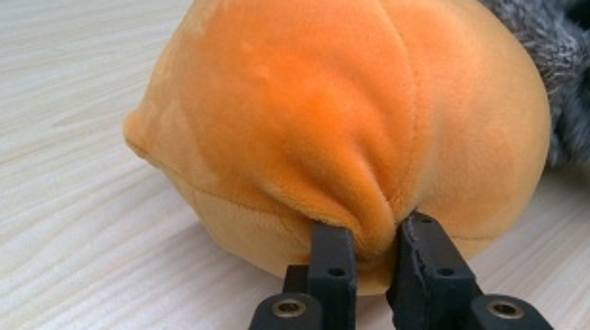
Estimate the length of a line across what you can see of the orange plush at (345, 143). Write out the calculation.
Actual size ≈ 13.6 cm
Opposite edges: (129, 143), (546, 143)
Apparent size = 546 − 129 = 417 px
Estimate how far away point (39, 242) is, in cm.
17.3
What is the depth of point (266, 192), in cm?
9.7
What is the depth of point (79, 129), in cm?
21.8
